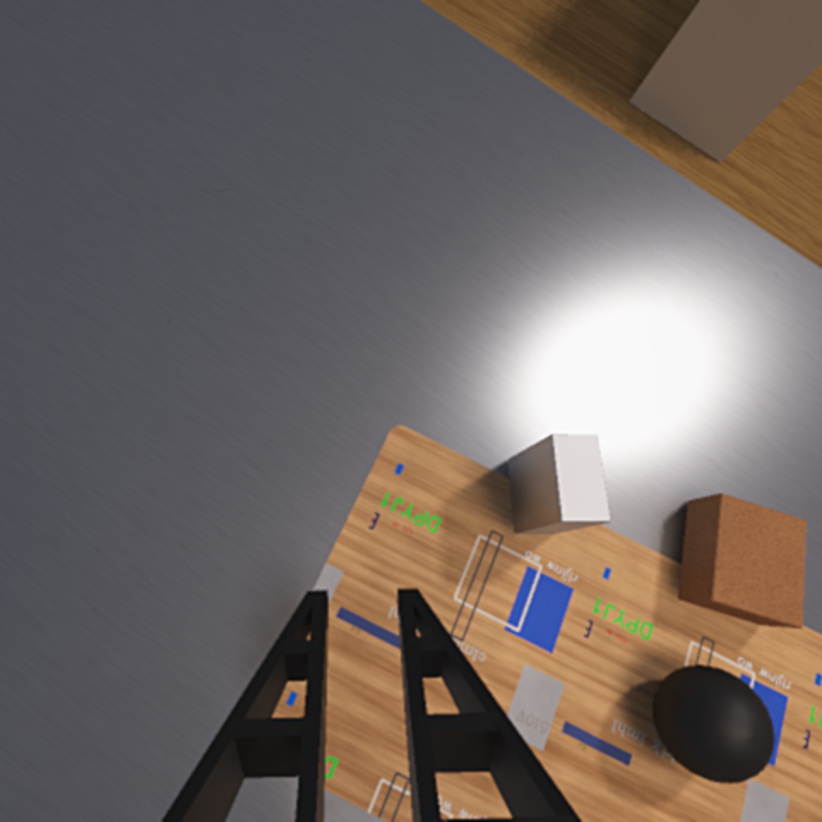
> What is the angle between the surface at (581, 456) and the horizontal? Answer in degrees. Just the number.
0
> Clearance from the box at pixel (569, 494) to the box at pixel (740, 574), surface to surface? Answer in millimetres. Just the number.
98
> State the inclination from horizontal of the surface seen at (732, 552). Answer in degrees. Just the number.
0
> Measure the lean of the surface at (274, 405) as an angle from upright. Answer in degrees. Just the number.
90
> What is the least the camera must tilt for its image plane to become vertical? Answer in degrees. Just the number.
69
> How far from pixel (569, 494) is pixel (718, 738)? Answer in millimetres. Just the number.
164
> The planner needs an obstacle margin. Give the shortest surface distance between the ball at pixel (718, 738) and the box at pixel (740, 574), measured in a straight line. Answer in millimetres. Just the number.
41
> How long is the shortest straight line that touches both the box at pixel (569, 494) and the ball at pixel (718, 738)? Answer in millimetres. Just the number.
109
